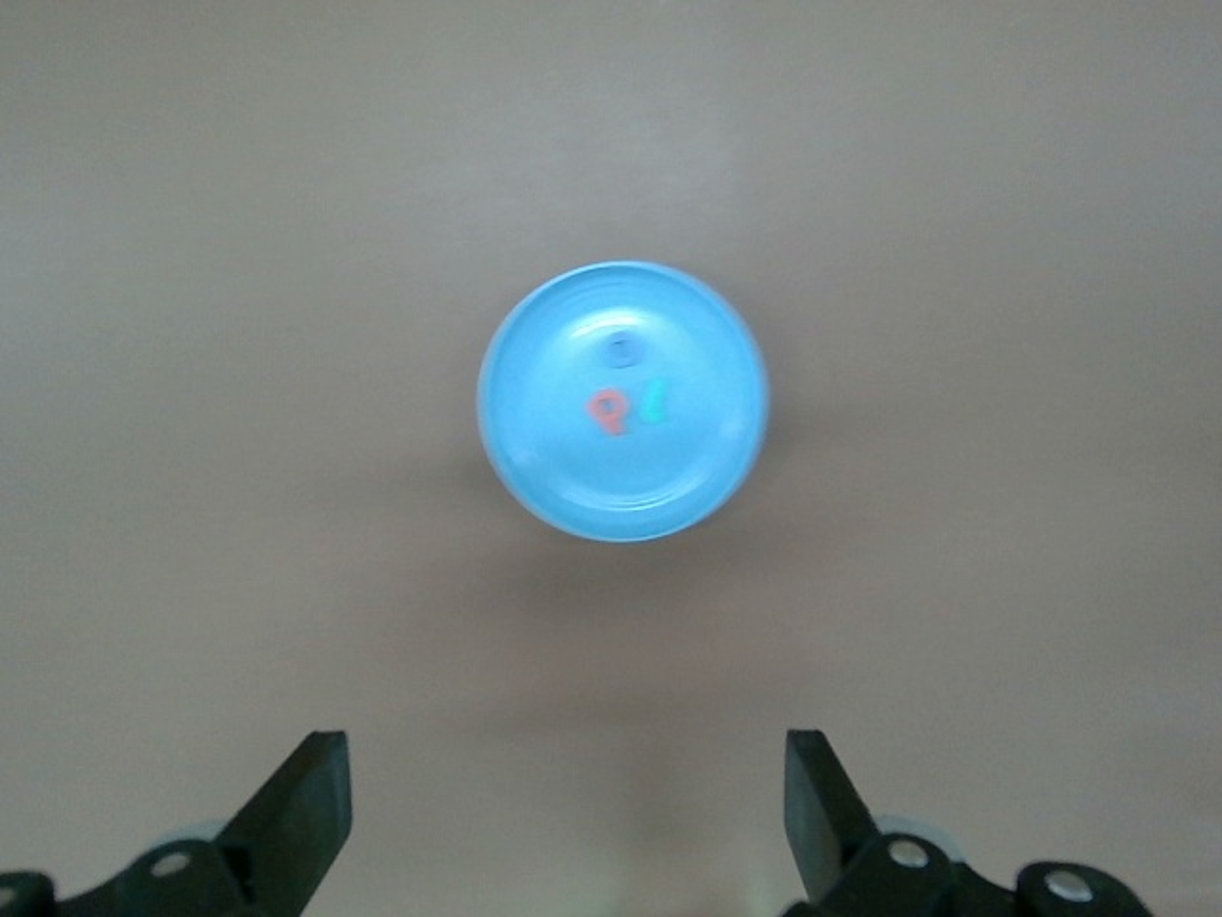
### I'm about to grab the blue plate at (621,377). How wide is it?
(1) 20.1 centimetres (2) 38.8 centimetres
1

